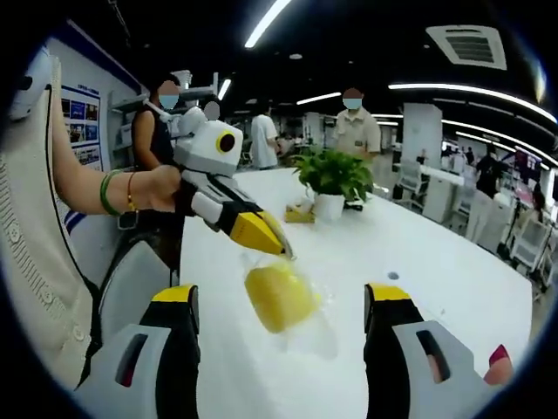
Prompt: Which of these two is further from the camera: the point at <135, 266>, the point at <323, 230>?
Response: point at <323, 230>

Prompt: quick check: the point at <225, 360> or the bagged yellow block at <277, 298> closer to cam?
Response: bagged yellow block at <277, 298>

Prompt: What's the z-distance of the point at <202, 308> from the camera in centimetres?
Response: 38.8

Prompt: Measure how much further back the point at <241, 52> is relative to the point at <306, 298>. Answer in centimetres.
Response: 236.6

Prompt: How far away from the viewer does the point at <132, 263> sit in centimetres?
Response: 32.5

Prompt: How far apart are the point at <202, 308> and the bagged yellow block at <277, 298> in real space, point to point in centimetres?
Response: 34.6

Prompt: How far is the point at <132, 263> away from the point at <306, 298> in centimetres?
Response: 42.2

